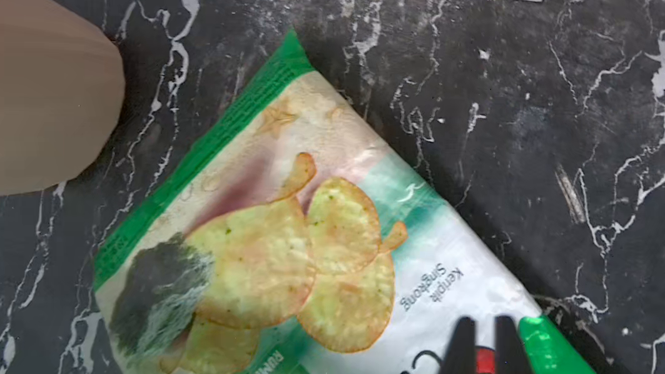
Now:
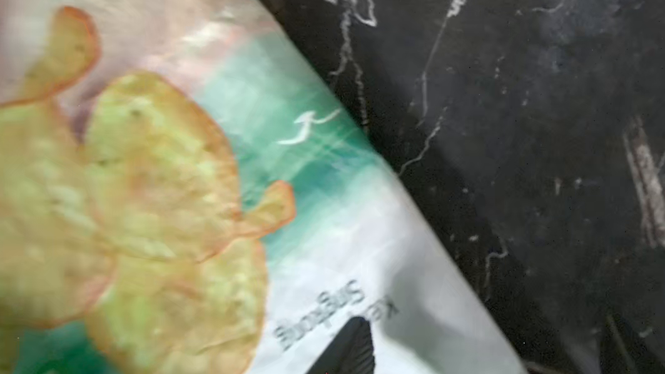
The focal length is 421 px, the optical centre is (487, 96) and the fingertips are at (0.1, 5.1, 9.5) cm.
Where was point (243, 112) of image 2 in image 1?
[381, 189]
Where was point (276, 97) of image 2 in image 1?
[396, 180]
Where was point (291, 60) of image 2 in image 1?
[401, 162]
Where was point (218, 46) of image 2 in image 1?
[369, 160]
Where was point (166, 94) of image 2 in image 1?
[345, 186]
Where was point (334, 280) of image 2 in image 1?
[429, 267]
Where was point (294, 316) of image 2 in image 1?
[410, 291]
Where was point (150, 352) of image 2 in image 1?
[335, 326]
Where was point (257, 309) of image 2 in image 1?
[390, 292]
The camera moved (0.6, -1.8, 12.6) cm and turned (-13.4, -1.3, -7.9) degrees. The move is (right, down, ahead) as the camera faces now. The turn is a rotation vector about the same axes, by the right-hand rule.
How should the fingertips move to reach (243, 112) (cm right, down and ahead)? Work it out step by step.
Match in image 1: (381, 189)
Lens distortion: small
Corrected for the turn = (381, 189) rotated by (13.4, 1.3, 7.9) degrees = (388, 75)
Shift in x = 388 - 243 = 145 px
Pixels from centre = 388 - 487 = -99 px
Depth = (focal length * move right - pixels from centre * move ahead) / shift = (421 * 0.6 - (-99) * 12.6) / 145 = (252.6 - (-1247.4)) / 145 = 1500 / 145 = 10.3 cm
Right of the camera = (x - centre x) * depth / focal length = (243 - 487) * 10.3 / 421 = -6.0 cm
Down from the camera = (y - centre y) * depth / focal length = (112 - 96) * 10.3 / 421 = 0.4 cm
Offset = (right, down, depth) - fingertips = (-6.0, 0.4, 10.3) - (0.1, 5.1, 9.5) = (-6.1, -4.7, 0.8) cm
Between the fingers? no
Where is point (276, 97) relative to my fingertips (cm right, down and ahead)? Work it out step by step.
Match in image 1: (396, 180)
Lens distortion: small
Corrected for the turn = (396, 180) rotated by (13.4, 1.3, 7.9) degrees = (404, 68)
Shift in x = 404 - 276 = 128 px
Pixels from centre = 404 - 487 = -83 px
Depth = (focal length * move right - pixels from centre * move ahead) / shift = (421 * 0.6 - (-83) * 12.6) / 128 = (252.6 - (-1045.8)) / 128 = 1298.4 / 128 = 10.1 cm
Right of the camera = (x - centre x) * depth / focal length = (276 - 487) * 10.1 / 421 = -5.1 cm
Down from the camera = (y - centre y) * depth / focal length = (97 - 96) * 10.1 / 421 = 0.0 cm
Offset = (right, down, depth) - fingertips = (-5.1, 0.0, 10.1) - (0.1, 5.1, 9.5) = (-5.2, -5.1, 0.6) cm
Between the fingers? no
